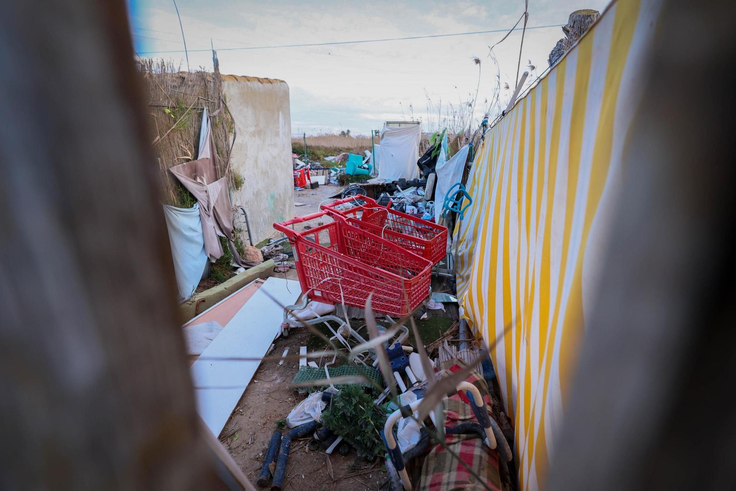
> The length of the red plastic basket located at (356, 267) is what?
About 0.89 metres
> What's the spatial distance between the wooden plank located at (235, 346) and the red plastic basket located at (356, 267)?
About 0.82 metres
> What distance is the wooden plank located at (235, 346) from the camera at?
About 2.27 metres
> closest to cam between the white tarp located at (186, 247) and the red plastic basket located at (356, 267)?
The red plastic basket
